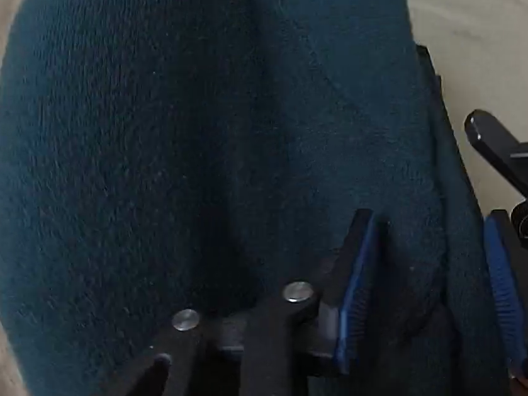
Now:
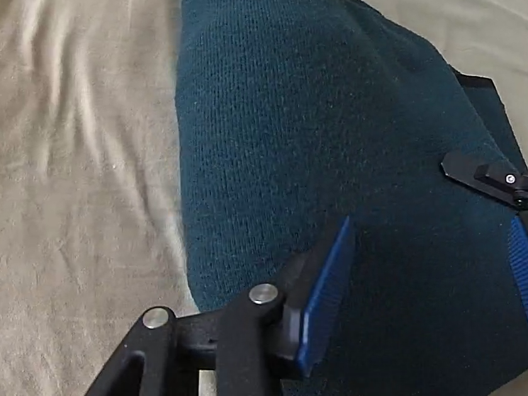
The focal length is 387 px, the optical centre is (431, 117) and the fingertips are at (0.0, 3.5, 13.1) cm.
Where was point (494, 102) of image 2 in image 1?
[425, 74]
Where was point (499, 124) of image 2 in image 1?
[427, 99]
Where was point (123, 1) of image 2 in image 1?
out of view
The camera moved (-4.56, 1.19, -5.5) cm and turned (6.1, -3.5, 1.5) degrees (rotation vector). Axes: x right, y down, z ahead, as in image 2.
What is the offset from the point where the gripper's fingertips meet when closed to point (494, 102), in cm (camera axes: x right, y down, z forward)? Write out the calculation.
Match in image 1: (425, 74)
Lens distortion: small
Corrected for the turn = (425, 74) rotated by (-6.1, 3.5, -1.5) degrees = (448, 115)
Shift in x = 448 - 494 = -46 px
Pixels from centre = 448 - 431 = 17 px
Depth = (focal length * move right - pixels from centre * move ahead) / shift = (387 * (-4.56) - 17 * (-5.5)) / (-46) = (-1764.72 - (-93.5)) / (-46) = -1671.22 / (-46) = 36.3 cm
Right of the camera: about 6.1 cm
Down from the camera: about -1.4 cm
Offset = (right, down, depth) - fingertips = (6.1, -1.4, 36.3) - (0.0, 3.5, 13.1) = (6.1, -4.9, 23.2) cm
Would the fingertips close on that exact spot? no
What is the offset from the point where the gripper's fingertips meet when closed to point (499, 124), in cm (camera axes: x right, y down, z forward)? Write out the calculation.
Match in image 1: (427, 99)
Lens distortion: small
Corrected for the turn = (427, 99) rotated by (-6.1, 3.5, -1.5) degrees = (451, 140)
Shift in x = 451 - 499 = -48 px
Pixels from centre = 451 - 431 = 20 px
Depth = (focal length * move right - pixels from centre * move ahead) / shift = (387 * (-4.56) - 20 * (-5.5)) / (-48) = (-1764.72 - (-110)) / (-48) = -1654.72 / (-48) = 34.5 cm
Right of the camera: about 6.2 cm
Down from the camera: about 0.7 cm
Offset = (right, down, depth) - fingertips = (6.2, 0.7, 34.5) - (0.0, 3.5, 13.1) = (6.2, -2.8, 21.4) cm
Would the fingertips close on that exact spot? no
